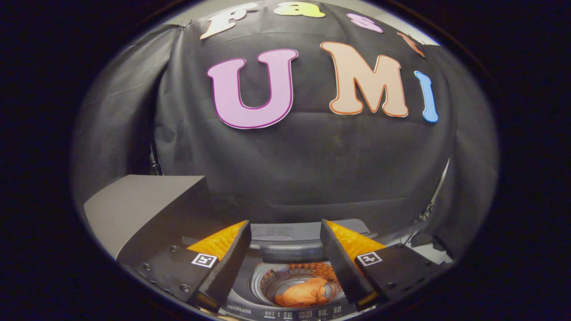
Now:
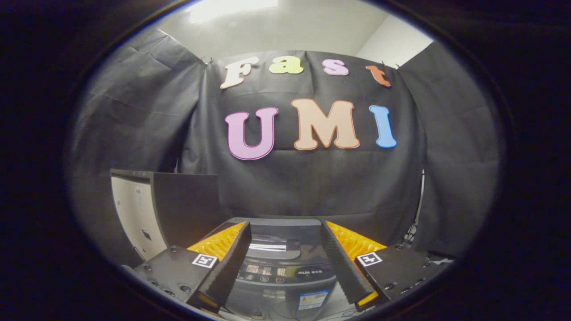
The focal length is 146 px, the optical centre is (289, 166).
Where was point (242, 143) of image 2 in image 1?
[237, 104]
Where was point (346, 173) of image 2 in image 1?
[391, 150]
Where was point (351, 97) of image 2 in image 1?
[395, 55]
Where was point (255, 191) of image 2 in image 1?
[266, 176]
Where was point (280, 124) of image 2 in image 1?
[301, 73]
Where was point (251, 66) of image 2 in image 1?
[247, 11]
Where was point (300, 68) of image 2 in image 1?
[321, 14]
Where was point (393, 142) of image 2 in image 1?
[436, 117]
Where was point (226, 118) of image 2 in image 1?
[210, 71]
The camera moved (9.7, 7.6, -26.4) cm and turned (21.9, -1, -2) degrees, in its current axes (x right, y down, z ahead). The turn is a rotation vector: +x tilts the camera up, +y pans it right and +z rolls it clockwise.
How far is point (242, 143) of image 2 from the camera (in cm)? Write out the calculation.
In image 1: (237, 104)
Lens distortion: too large to triangulate
Depth ≈ 74.1 cm
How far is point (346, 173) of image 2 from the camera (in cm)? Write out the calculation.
In image 1: (391, 150)
Lens distortion: too large to triangulate
Depth ≈ 69.8 cm
